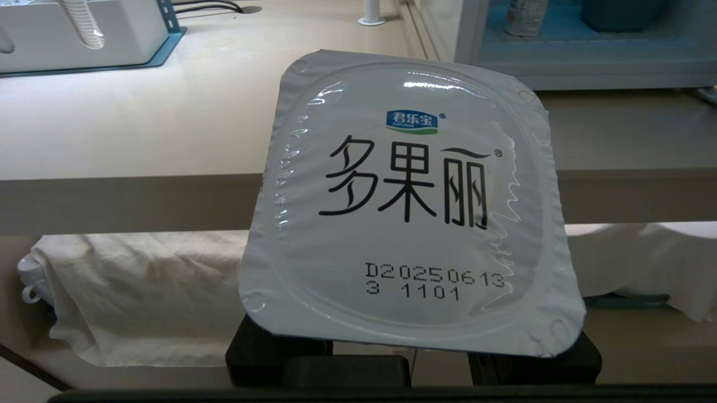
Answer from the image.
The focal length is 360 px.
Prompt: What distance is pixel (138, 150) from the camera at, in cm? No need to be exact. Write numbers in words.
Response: Forty-three centimetres

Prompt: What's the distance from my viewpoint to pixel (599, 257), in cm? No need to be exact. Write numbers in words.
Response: Sixty-nine centimetres

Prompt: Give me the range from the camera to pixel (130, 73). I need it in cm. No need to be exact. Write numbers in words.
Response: Sixty centimetres

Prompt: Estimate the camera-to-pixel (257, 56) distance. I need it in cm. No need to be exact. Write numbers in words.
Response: Sixty-three centimetres

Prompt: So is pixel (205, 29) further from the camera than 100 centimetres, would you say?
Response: No

